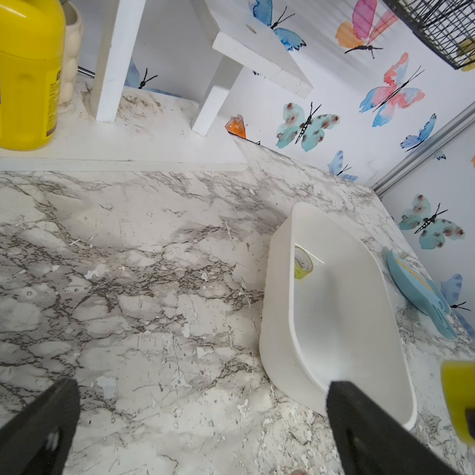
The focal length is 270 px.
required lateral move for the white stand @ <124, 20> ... left
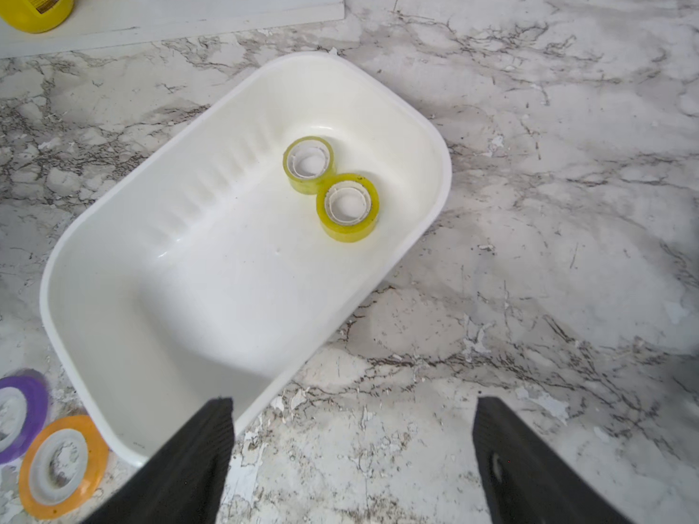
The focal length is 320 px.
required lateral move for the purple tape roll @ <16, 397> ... left
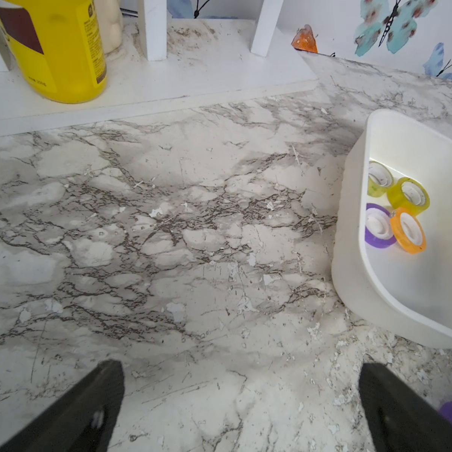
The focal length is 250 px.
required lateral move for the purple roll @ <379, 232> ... right
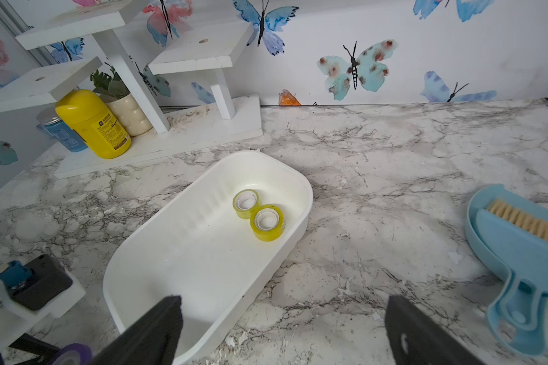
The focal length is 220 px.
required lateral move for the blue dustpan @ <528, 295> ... right
